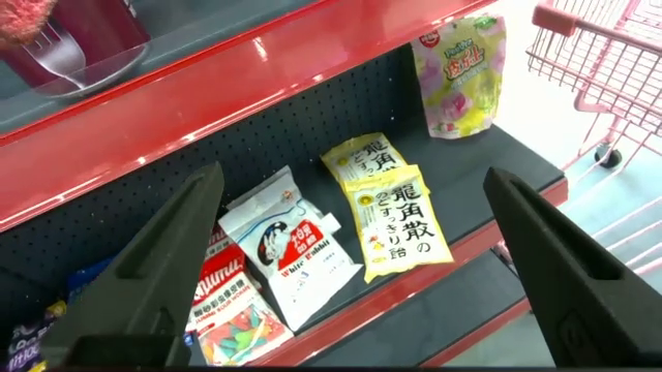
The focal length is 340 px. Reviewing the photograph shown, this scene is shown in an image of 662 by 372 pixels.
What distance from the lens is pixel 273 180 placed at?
609 mm

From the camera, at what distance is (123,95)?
172 mm

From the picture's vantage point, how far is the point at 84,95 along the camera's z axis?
0.169m

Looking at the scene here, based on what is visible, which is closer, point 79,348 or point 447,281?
point 79,348

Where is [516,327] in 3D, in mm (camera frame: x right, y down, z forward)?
(497, 355, 897)

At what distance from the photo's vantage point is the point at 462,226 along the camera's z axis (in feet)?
1.755

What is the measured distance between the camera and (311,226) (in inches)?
21.11

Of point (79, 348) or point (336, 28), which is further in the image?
point (336, 28)

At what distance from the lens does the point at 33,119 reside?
0.548 feet

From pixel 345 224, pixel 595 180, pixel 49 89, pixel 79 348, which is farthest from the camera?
pixel 595 180

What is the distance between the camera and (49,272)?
57.2cm

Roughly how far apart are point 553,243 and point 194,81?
0.174 meters

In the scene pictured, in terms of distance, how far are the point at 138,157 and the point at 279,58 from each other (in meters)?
0.094

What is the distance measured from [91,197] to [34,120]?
42.6cm

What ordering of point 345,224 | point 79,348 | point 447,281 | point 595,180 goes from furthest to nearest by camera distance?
1. point 595,180
2. point 447,281
3. point 345,224
4. point 79,348

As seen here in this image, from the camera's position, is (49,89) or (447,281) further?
(447,281)

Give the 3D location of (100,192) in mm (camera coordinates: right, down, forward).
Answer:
(-357, -1, 527)

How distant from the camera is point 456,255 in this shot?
1.733 feet

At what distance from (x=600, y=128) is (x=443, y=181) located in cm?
79.3

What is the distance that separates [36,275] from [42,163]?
0.544m

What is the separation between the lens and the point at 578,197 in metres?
1.082

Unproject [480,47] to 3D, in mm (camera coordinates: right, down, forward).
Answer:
(257, -250, 575)
